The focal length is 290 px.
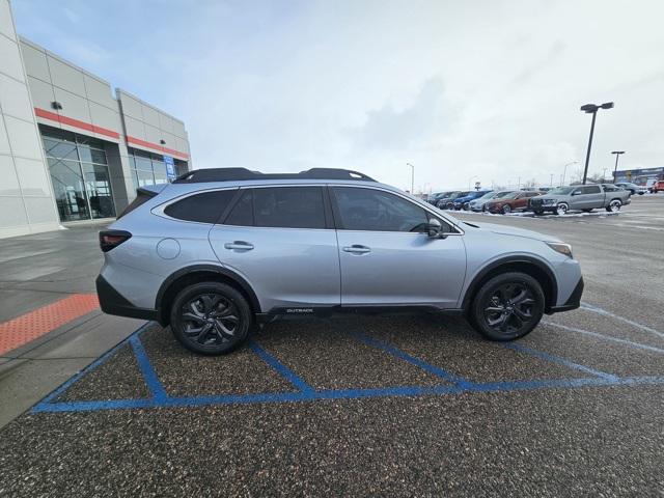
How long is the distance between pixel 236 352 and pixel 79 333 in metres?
2.13

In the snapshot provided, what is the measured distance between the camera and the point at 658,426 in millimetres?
2012

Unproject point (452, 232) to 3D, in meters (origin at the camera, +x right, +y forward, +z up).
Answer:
(1.26, 3.00, 0.17)

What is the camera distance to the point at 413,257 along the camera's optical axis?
2.87 metres

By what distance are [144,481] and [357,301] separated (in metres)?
2.04

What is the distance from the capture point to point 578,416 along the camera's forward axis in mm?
2121

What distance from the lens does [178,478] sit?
5.62 feet

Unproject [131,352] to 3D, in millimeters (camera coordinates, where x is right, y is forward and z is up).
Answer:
(-2176, 3107, -1119)

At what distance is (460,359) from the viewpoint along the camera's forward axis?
9.39ft

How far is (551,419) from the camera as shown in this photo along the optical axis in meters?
2.10

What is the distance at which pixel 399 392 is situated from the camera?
2.42 meters

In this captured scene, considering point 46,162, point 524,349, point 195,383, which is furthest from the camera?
point 46,162

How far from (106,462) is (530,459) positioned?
2.68 m

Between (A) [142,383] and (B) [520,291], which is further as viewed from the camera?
(B) [520,291]

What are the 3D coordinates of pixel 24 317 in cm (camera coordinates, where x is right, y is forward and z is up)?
(-424, 395, -95)

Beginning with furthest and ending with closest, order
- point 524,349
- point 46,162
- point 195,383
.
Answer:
point 46,162 → point 524,349 → point 195,383

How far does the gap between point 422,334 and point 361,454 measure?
181cm

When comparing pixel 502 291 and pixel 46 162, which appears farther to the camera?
pixel 46 162

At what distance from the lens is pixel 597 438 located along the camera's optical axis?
1.94 m

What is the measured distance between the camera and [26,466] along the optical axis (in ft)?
5.92

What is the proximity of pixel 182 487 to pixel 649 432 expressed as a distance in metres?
3.07

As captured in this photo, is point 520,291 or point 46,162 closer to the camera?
point 520,291

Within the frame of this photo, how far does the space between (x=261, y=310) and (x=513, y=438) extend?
228 cm
